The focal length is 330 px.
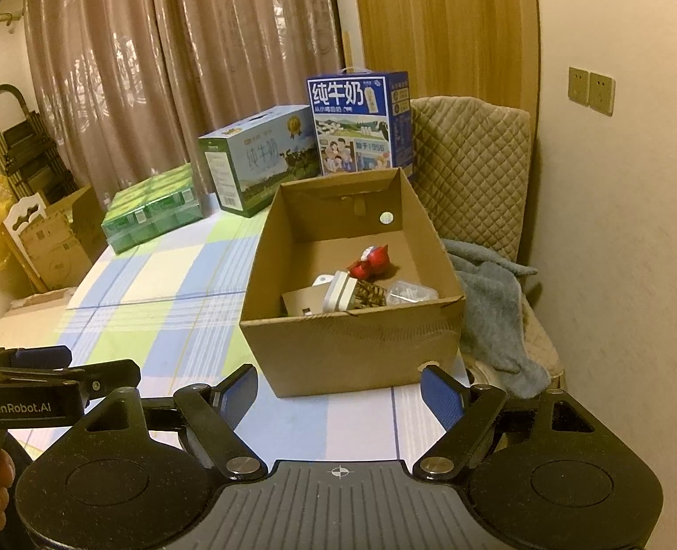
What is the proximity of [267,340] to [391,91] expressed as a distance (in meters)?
0.56

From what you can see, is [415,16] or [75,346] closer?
[75,346]

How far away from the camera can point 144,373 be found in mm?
420

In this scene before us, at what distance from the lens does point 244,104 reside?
4.830ft

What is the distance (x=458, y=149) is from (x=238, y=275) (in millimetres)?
622

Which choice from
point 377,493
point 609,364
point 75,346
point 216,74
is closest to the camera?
point 377,493

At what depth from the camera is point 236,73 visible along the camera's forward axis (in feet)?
4.50

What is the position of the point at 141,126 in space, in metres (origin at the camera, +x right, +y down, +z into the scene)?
(-1.083, -0.831, 1.448)

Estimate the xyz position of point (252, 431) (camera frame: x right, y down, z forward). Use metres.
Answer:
(-0.099, 0.177, 0.337)

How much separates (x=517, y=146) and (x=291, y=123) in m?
0.59

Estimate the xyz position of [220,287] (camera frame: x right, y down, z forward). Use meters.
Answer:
(-0.207, 0.021, 0.557)

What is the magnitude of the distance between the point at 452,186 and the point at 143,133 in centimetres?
162.4

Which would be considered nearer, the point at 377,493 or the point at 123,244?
the point at 377,493

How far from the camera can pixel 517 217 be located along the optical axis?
0.86 meters

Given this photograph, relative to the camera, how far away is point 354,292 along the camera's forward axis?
0.40 meters

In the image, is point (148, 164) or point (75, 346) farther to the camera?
point (148, 164)

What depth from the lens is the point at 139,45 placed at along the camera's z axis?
1160 millimetres

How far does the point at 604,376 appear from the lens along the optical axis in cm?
58.8

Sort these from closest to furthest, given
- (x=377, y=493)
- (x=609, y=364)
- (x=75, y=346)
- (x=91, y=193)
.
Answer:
(x=377, y=493) → (x=75, y=346) → (x=609, y=364) → (x=91, y=193)

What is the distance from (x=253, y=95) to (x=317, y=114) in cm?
92.2

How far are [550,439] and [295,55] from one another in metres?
1.67

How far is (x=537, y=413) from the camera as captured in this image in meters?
0.07

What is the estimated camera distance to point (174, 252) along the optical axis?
68.0 cm
